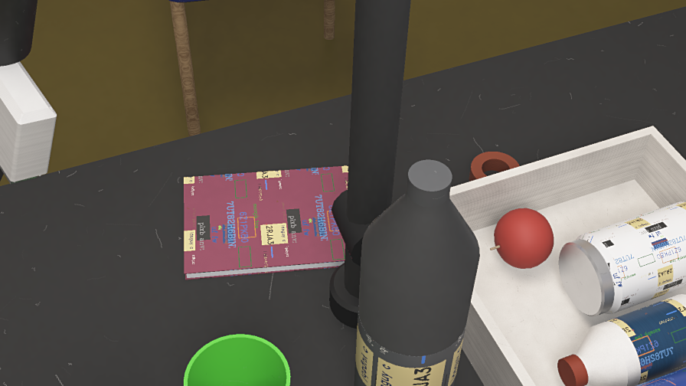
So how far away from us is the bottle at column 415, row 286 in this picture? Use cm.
65.6 centimetres
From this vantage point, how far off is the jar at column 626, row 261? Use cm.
87.8 centimetres
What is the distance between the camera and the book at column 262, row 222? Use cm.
99.5 centimetres
